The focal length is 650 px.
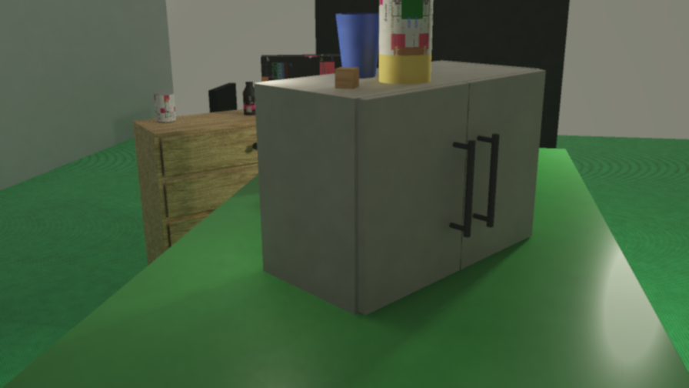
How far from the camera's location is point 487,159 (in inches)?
39.78

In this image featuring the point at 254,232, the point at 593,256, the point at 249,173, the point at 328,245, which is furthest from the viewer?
the point at 249,173

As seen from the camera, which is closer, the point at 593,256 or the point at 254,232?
the point at 593,256

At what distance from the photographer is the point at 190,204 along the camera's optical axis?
2.406 meters

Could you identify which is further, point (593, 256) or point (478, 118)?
point (593, 256)

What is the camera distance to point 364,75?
988 millimetres

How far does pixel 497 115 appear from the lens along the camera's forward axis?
1006mm

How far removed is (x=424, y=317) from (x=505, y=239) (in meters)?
0.291

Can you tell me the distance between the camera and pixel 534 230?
1.197 metres

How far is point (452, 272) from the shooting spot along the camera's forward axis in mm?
1009

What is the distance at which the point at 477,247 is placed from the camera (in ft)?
3.425

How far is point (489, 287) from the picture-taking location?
96.8cm

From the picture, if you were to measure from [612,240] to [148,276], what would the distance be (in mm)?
791

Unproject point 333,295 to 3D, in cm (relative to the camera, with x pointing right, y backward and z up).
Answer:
(-1.6, -91.4, -14.2)

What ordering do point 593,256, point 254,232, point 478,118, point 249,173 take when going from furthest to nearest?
point 249,173
point 254,232
point 593,256
point 478,118

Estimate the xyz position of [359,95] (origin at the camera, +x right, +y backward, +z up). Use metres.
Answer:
(0.019, -0.831, 0.127)

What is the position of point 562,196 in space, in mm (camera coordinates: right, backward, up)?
(467, -1392, -6)

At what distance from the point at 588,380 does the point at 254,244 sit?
608mm

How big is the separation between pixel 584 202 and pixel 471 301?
547 mm

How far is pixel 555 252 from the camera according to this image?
1.097m

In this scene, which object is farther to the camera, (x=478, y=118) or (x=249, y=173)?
(x=249, y=173)

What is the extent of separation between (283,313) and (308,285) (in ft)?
0.238

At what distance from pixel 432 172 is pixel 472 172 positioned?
5.9cm
